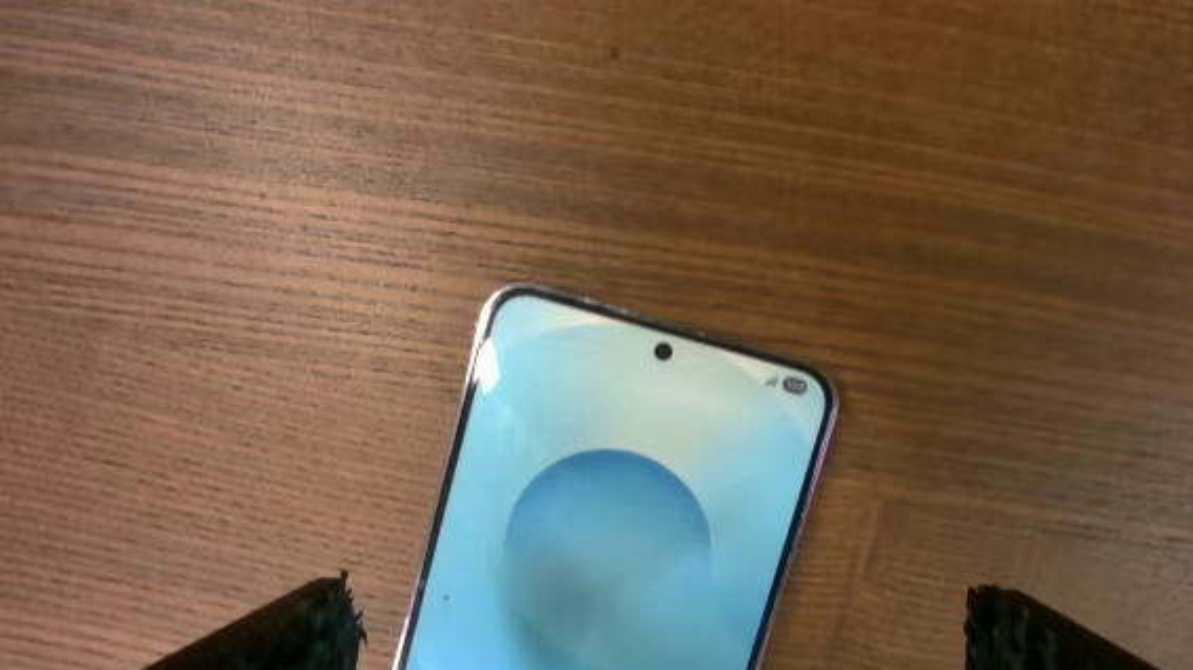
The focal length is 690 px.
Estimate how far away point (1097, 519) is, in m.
0.146
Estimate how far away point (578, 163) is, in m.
0.139
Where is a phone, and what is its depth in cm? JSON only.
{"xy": [643, 430], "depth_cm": 13.5}
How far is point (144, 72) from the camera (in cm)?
13.6
